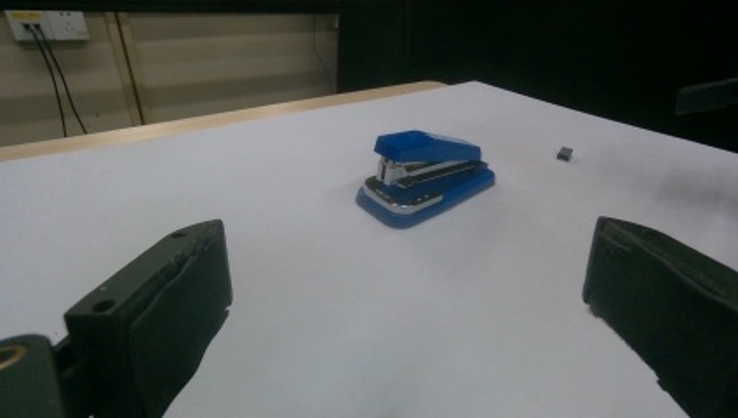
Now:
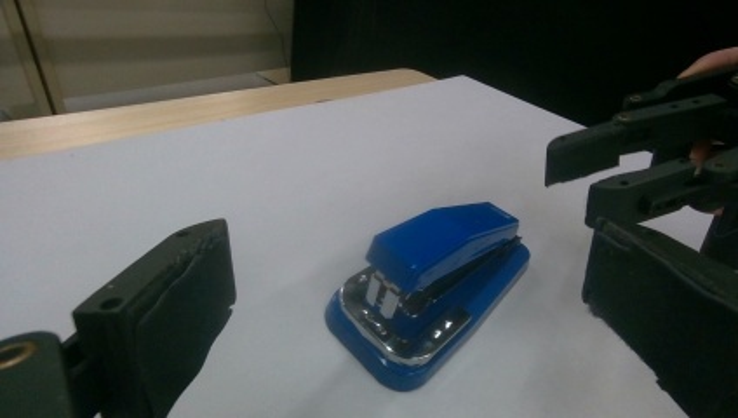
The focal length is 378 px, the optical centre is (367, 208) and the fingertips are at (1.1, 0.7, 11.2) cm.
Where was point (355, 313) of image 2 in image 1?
[371, 191]
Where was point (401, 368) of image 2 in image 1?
[394, 214]
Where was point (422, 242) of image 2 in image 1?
[404, 139]
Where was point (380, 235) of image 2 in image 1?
[380, 137]
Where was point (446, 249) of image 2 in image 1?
[418, 143]
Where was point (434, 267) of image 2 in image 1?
[410, 150]
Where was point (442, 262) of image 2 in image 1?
[416, 149]
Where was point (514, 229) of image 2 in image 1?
[477, 152]
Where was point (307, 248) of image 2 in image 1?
[345, 173]
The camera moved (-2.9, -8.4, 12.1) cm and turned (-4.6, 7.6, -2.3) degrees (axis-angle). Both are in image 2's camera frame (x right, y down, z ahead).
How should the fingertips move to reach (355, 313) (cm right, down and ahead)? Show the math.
Match in image 1: (371, 191)
Lens distortion: small
Corrected for the turn = (371, 191) rotated by (4.6, -7.6, 2.3) degrees = (322, 159)
Parallax in y = 159 - 313 = -154 px
Pixels from centre = 159 - 208 = -49 px
Depth = (focal length * move down - pixels from centre * move ahead) / parallax = (378 * (-8.4) - (-49) * 12.1) / (-154) = (-3175.2 - (-592.9)) / (-154) = -2582.3 / (-154) = 16.8 cm
Right of the camera = (x - centre x) * depth / focal length = (355 - 367) * 16.8 / 378 = -0.5 cm
Down from the camera = (y - centre y) * depth / focal length = (313 - 208) * 16.8 / 378 = 4.7 cm
Offset = (right, down, depth) - fingertips = (-0.5, 4.7, 16.8) - (1.1, 0.7, 11.2) = (-1.6, 4.0, 5.6) cm
Between the fingers? no
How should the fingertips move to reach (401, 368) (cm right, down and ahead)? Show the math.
Match in image 1: (394, 214)
Lens distortion: small
Corrected for the turn = (394, 214) rotated by (4.6, -7.6, 2.3) degrees = (344, 184)
Parallax in y = 184 - 368 = -184 px
Pixels from centre = 184 - 208 = -24 px
Depth = (focal length * move down - pixels from centre * move ahead) / parallax = (378 * (-8.4) - (-24) * 12.1) / (-184) = (-3175.2 - (-290.4)) / (-184) = -2884.8 / (-184) = 15.7 cm
Right of the camera = (x - centre x) * depth / focal length = (401 - 367) * 15.7 / 378 = 1.4 cm
Down from the camera = (y - centre y) * depth / focal length = (368 - 208) * 15.7 / 378 = 6.6 cm
Offset = (right, down, depth) - fingertips = (1.4, 6.6, 15.7) - (1.1, 0.7, 11.2) = (0.3, 5.9, 4.5) cm
Between the fingers? no
